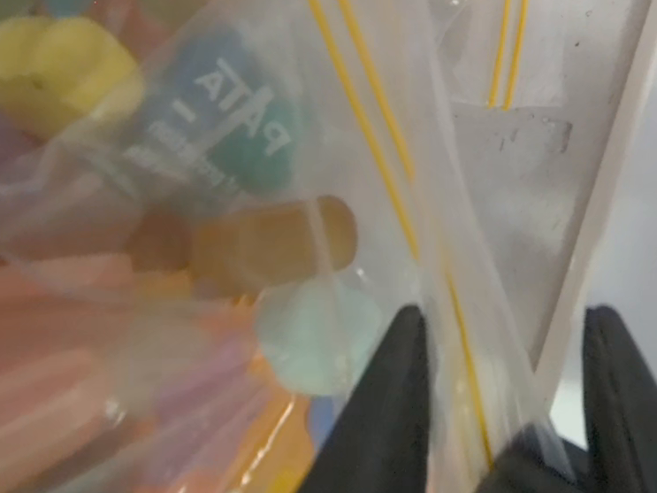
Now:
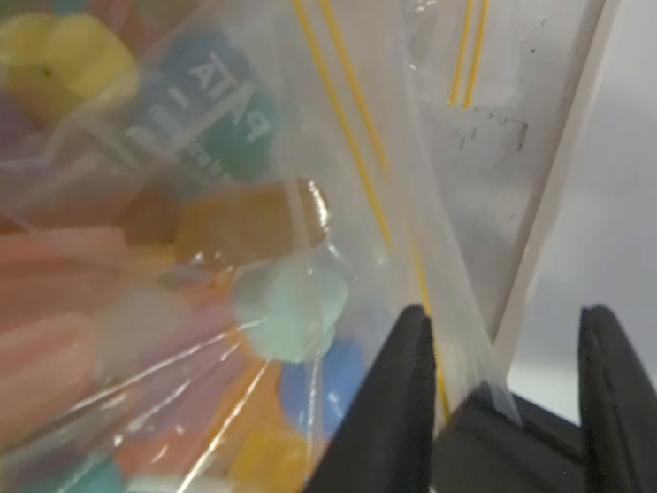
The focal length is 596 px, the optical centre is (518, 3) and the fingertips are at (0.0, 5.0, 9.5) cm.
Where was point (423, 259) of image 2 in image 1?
[456, 277]
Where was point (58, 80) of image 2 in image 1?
[51, 92]
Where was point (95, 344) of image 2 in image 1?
[103, 384]
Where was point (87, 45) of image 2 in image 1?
[83, 52]
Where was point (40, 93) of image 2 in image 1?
[31, 107]
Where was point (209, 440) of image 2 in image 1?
[233, 482]
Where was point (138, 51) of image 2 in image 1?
[140, 57]
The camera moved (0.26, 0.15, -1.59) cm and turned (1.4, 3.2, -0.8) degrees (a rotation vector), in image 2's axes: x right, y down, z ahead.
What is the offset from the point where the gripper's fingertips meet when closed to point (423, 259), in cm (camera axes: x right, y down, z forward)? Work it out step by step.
In image 1: (456, 277)
Lens distortion: small
With the camera's turn undone = (456, 277) rotated by (-1.4, -3.2, 0.8) degrees = (417, 296)
Parallax in y = 296 - 259 = 37 px
Pixels from centre = 296 - 3 = 293 px
Depth = (focal length · move down - pixels from centre · move ahead) / parallax = (596 · 0.15 - 293 · (-1.59)) / 37 = (89.4 - (-465.87)) / 37 = 555.27 / 37 = 15.0 cm
Right of the camera ≈ -2.4 cm
Down from the camera ≈ 6.0 cm
Offset = (right, down, depth) - fingertips = (-2.4, 6.0, 15.0) - (0.0, 5.0, 9.5) = (-2.4, 1.0, 5.5) cm
Would closing now pinch that exact spot? no
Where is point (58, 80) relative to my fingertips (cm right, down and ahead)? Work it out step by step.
In image 1: (51, 92)
Lens distortion: small
With the camera's turn undone = (51, 92) rotated by (-1.4, -3.2, 0.8) degrees = (-9, 104)
Parallax in x = -9 - 58 = -67 px
Pixels from centre = -9 - 518 = -527 px
Depth = (focal length · move right - pixels from centre · move ahead) / parallax = (596 · 0.26 - (-527) · (-1.59)) / (-67) = (154.96 - 837.93) / (-67) = -682.97 / (-67) = 10.2 cm
Right of the camera = (x - centre x) · depth / focal length = (58 - 518) · 10.2 / 596 = -7.9 cm
Down from the camera = (y - centre y) · depth / focal length = (80 - 3) · 10.2 / 596 = 1.3 cm
Offset = (right, down, depth) - fingertips = (-7.9, 1.3, 10.2) - (0.0, 5.0, 9.5) = (-7.9, -3.7, 0.7) cm
Would closing now pinch that exact spot? no
